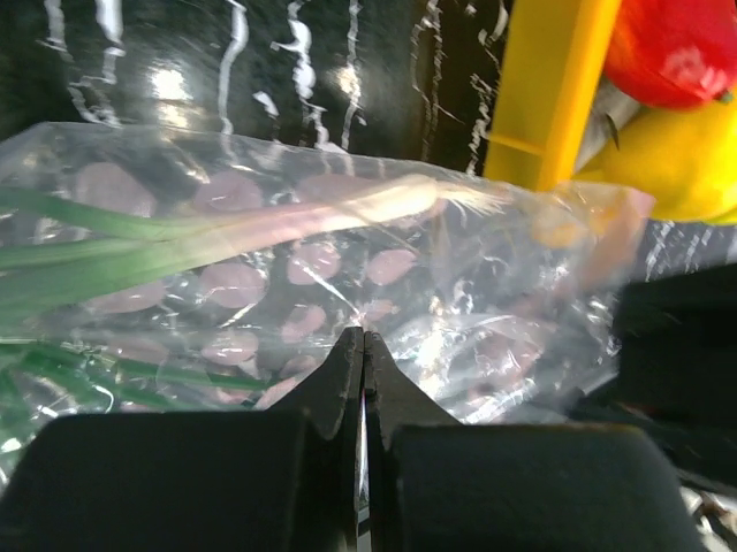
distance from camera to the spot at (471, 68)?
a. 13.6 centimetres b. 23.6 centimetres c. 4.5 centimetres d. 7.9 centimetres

b

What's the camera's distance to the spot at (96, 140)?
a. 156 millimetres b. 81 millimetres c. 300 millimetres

a

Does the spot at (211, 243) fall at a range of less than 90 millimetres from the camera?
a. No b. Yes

a

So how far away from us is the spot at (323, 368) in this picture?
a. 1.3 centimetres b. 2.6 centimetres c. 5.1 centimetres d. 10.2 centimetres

d

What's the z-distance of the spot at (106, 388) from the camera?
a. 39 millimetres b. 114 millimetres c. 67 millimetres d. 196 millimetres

d

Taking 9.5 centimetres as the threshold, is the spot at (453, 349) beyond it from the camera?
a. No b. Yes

b

